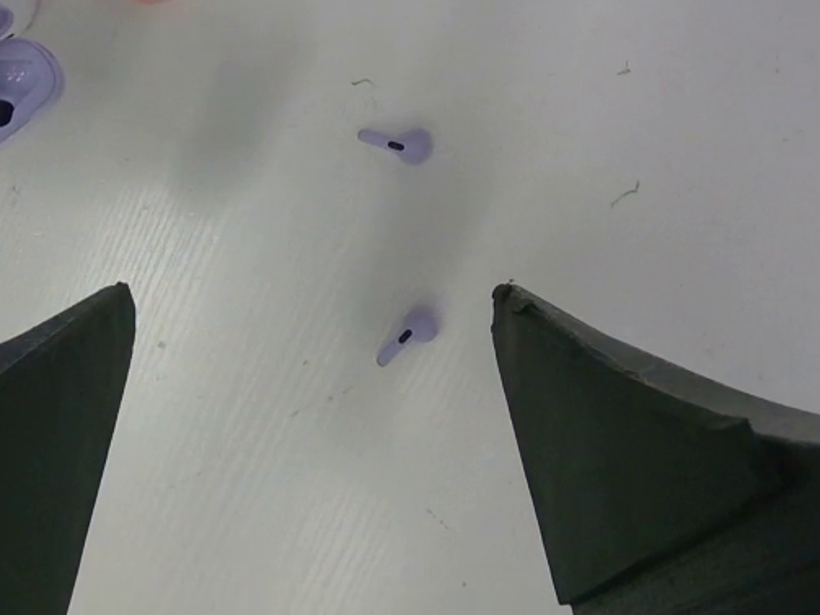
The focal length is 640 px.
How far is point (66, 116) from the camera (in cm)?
31.0
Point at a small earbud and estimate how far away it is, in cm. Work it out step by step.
Pixel: (419, 328)
Endpoints: (383, 346), (434, 318)
Size in the image = √((434 - 383)² + (346 - 318)²) = 58 px
True size ≈ 2.8 cm
Depth = focal length · true size / size in the image = 640 · 2.8 / 58 = 30.9 cm
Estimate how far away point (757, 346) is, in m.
0.295
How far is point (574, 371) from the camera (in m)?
0.102
